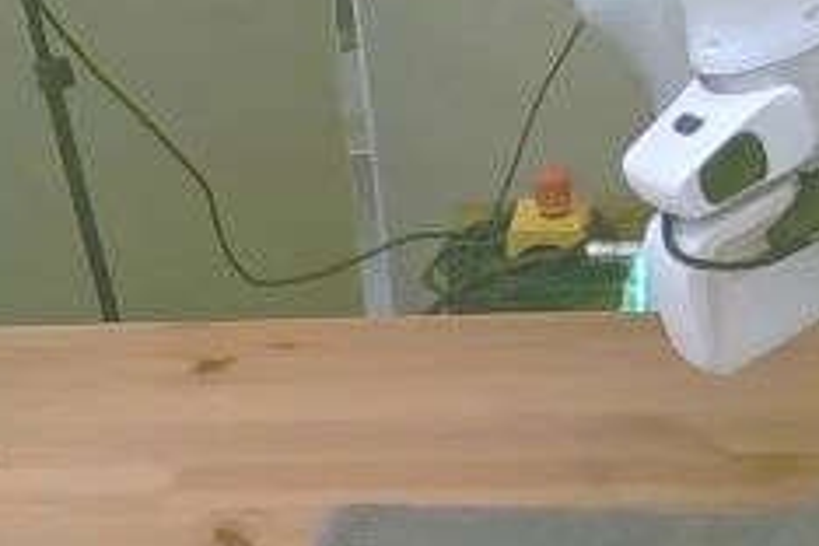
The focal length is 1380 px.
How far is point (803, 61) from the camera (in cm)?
56.2
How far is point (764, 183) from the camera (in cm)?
58.4
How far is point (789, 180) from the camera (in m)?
0.595
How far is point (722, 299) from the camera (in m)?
0.614
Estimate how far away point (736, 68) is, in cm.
57.3
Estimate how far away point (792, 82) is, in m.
0.567
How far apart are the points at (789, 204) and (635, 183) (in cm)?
6.8
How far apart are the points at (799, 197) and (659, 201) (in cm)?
6.6
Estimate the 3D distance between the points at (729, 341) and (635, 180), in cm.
8.4
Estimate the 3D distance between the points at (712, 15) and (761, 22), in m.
0.021
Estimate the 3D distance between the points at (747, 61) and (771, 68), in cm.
1.0
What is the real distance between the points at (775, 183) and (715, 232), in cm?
3.3
